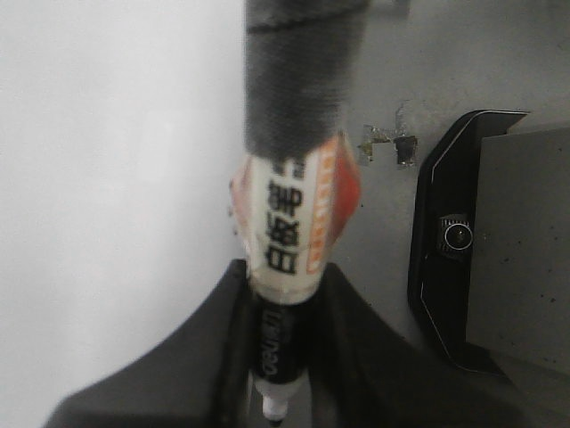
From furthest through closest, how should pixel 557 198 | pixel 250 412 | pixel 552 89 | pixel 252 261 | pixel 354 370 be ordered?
pixel 552 89
pixel 557 198
pixel 250 412
pixel 252 261
pixel 354 370

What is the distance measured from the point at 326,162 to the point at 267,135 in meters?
0.012

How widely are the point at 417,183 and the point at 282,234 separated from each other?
977mm

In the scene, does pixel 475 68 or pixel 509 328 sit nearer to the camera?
pixel 509 328

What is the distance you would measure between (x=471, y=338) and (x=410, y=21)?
2.351 feet

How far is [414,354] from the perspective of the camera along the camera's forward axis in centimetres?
7.8

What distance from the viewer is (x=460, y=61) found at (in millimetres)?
1018

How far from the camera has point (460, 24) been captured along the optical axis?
1.026 meters

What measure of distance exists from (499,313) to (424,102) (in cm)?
52.1

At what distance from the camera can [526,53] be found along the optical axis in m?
0.992

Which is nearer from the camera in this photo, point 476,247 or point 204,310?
point 204,310

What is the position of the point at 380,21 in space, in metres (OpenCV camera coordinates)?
(0.229, -0.415, 1.059)

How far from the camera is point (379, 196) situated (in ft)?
3.383

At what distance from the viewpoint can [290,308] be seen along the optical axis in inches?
3.99

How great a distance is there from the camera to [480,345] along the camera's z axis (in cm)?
74.6

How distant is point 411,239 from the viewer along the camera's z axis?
3.320 ft

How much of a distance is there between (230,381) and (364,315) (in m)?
0.033

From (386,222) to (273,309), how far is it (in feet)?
3.129

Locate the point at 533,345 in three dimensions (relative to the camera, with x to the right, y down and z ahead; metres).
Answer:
(0.340, 0.207, 0.604)

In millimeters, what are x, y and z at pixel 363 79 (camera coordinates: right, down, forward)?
(188, -276, 1056)

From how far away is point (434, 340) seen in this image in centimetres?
93.1

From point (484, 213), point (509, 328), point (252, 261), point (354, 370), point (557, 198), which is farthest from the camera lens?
point (484, 213)

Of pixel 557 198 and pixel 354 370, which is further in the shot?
pixel 557 198
